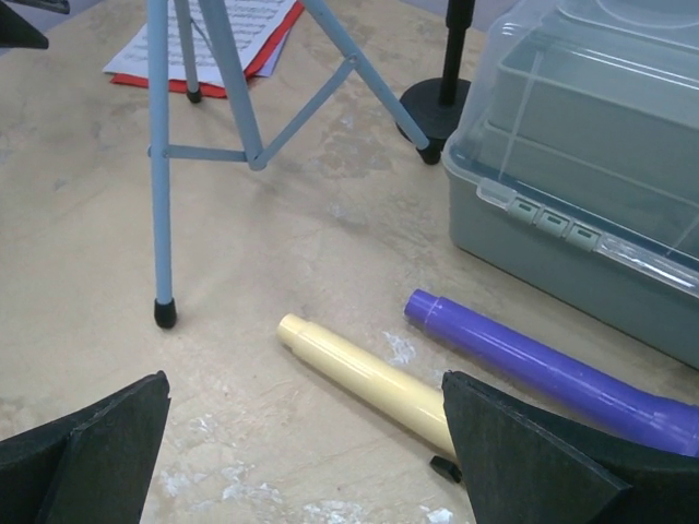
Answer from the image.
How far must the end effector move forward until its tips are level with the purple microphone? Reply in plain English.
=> Still 6.6 centimeters.
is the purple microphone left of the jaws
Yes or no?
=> No.
